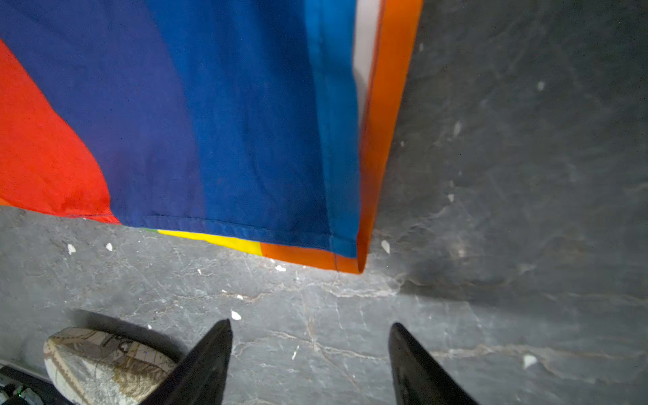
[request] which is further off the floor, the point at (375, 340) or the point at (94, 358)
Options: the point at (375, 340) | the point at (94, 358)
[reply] the point at (94, 358)
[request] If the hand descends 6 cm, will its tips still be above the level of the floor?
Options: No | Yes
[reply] No
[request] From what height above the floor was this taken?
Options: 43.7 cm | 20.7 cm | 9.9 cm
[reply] 9.9 cm
